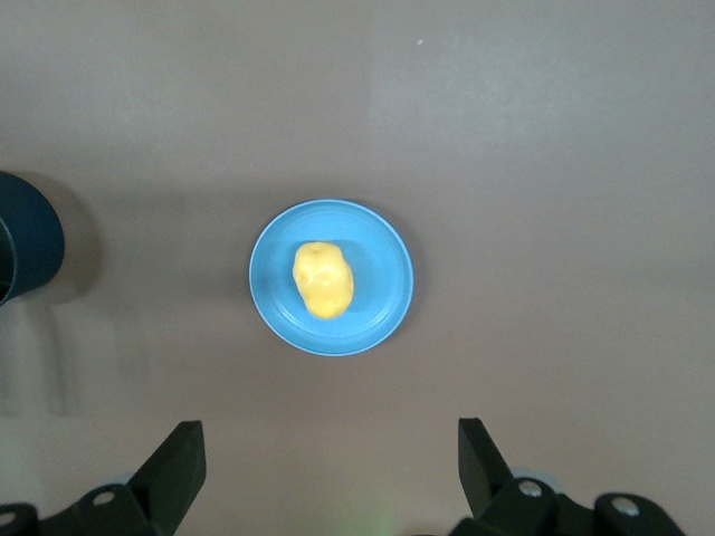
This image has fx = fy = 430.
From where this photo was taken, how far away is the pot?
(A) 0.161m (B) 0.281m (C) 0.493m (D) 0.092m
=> (C) 0.493m
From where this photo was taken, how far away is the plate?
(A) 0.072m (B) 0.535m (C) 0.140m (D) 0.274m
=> (B) 0.535m
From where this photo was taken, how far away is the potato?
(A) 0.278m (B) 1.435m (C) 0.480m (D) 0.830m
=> (C) 0.480m
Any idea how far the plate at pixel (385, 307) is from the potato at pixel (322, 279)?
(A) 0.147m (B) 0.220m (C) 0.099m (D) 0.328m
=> (C) 0.099m
